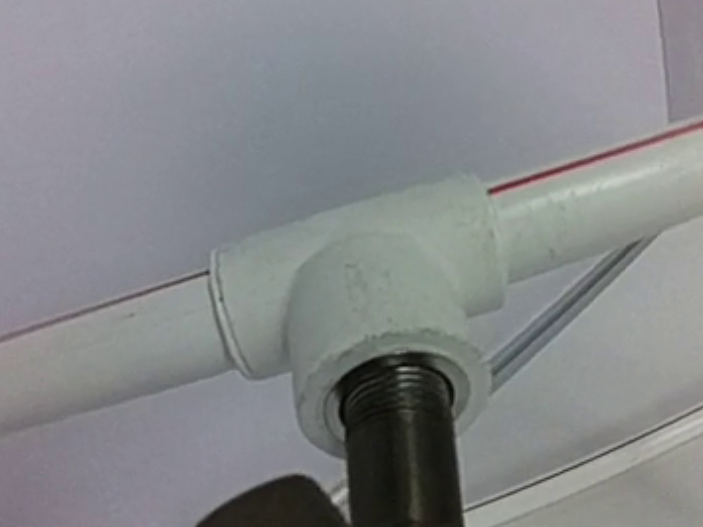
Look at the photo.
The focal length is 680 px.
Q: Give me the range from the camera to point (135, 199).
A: around 43.5 cm
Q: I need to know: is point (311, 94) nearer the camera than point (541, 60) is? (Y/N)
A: Y
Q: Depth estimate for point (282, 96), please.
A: around 47.5 cm
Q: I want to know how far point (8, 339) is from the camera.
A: around 15.4 cm
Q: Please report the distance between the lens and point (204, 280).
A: around 15.1 cm
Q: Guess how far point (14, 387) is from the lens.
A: around 14.8 cm
